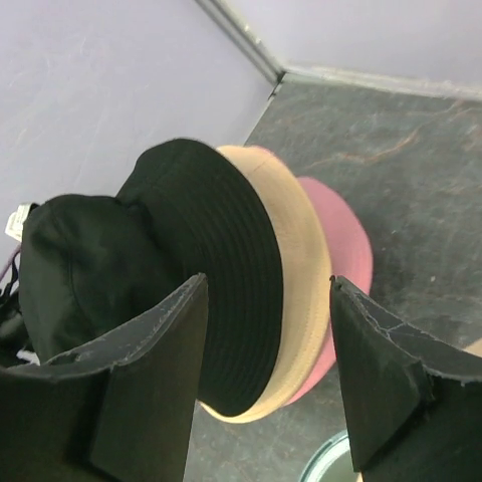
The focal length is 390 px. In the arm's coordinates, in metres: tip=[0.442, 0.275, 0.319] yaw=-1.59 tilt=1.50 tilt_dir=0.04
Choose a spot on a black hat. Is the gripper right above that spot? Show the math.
Black hat: at (102, 256)
Going straight down, the gripper lands at: (468, 409)
Offset right in the picture ≈ -0.133 m
Offset up in the picture ≈ 0.063 m
Picture right, in the arm's axes = (cos(yaw), sin(yaw)) = (cos(-1.59), sin(-1.59)) = (-0.019, -1.000)
Picture up, in the arm's axes = (-sin(yaw), cos(yaw)) = (1.000, -0.019)
Move = offset right × picture right + offset up × picture up = -0.133 × (-0.019, -1.000) + 0.063 × (1.000, -0.019) = (0.066, 0.132) m
New position = tip + move = (0.442, 0.275) + (0.066, 0.132) = (0.508, 0.407) m
Length of the move = √(0.066² + 0.132²) = 0.148 m
Lined up (within 0.02 m)? 0.148 ≥ 0.02, so no
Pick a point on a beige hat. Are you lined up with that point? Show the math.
Beige hat: at (285, 200)
Going straight down, the gripper lands at: (468, 409)
Offset right in the picture ≈ -0.066 m
Offset up in the picture ≈ 0.151 m
Picture right, in the arm's axes = (cos(yaw), sin(yaw)) = (cos(-1.59), sin(-1.59)) = (-0.019, -1.000)
Picture up, in the arm's axes = (-sin(yaw), cos(yaw)) = (1.000, -0.019)
Move = offset right × picture right + offset up × picture up = -0.066 × (-0.019, -1.000) + 0.151 × (1.000, -0.019) = (0.152, 0.063) m
New position = tip + move = (0.442, 0.275) + (0.152, 0.063) = (0.594, 0.338) m
Length of the move = √(0.152² + 0.063²) = 0.165 m
Lined up (within 0.02 m)? 0.165 ≥ 0.02, so no
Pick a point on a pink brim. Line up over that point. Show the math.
Pink brim: at (347, 240)
Going straight down, the gripper lands at: (468, 409)
Offset right in the picture ≈ -0.044 m
Offset up in the picture ≈ 0.137 m
Picture right, in the arm's axes = (cos(yaw), sin(yaw)) = (cos(-1.59), sin(-1.59)) = (-0.019, -1.000)
Picture up, in the arm's axes = (-sin(yaw), cos(yaw)) = (1.000, -0.019)
Move = offset right × picture right + offset up × picture up = -0.044 × (-0.019, -1.000) + 0.137 × (1.000, -0.019) = (0.138, 0.041) m
New position = tip + move = (0.442, 0.275) + (0.138, 0.041) = (0.580, 0.316) m
Length of the move = √(0.138² + 0.041²) = 0.144 m
Already lined up (within 0.02 m)? 0.144 ≥ 0.02, so no
